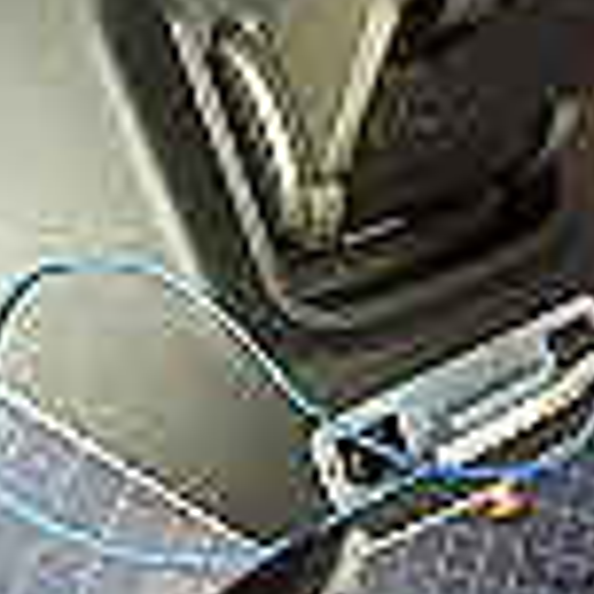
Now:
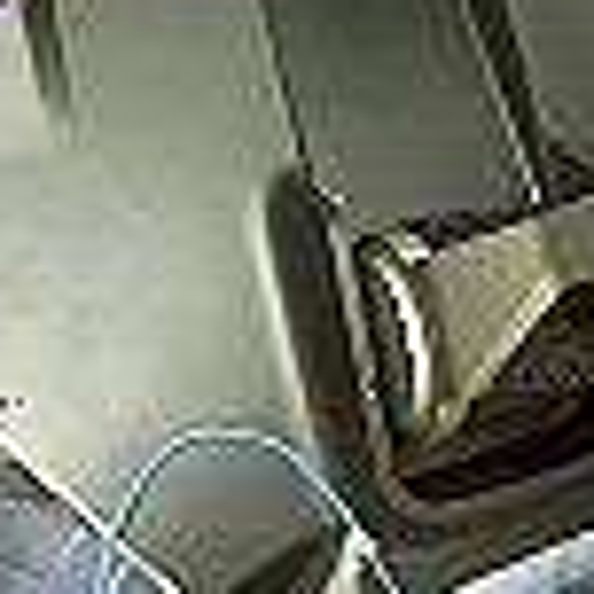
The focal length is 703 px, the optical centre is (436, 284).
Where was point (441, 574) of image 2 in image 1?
[355, 387]
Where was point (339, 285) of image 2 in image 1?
[189, 80]
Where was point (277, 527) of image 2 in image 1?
[164, 351]
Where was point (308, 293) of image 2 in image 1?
[161, 99]
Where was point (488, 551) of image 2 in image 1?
[408, 357]
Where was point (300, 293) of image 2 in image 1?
[154, 102]
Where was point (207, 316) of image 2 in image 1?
[47, 134]
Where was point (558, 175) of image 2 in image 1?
out of view
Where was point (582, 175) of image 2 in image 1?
out of view
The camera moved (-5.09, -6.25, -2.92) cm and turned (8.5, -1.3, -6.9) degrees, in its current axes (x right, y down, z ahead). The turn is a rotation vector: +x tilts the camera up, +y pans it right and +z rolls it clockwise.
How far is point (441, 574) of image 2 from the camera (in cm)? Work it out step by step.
Match in image 1: (355, 387)
Lens distortion: small
With the camera's turn undone = (355, 387) rotated by (-8.5, 1.3, 6.9) degrees = (350, 486)
Shift in x = 350 - 441 = -91 px
Pixels from centre = 350 - 436 = -86 px
Depth = (focal length · move right - pixels from centre · move ahead) / shift = (703 · (-5.09) - (-86) · (-2.92)) / (-91) = (-3578.27 - 251.12) / (-91) = -3829.39 / (-91) = 42.1 cm
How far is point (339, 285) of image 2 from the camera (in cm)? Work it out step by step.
Match in image 1: (189, 80)
Lens distortion: small
With the camera's turn undone = (189, 80) rotated by (-8.5, 1.3, 6.9) degrees = (234, 164)
Shift in y = 164 - 285 = -121 px
Pixels from centre = 164 - 284 = -120 px
Depth = (focal length · move down - pixels from centre · move ahead) / shift = (703 · (-6.25) - (-120) · (-2.92)) / (-121) = (-4393.75 - 350.4) / (-121) = -4744.15 / (-121) = 39.2 cm
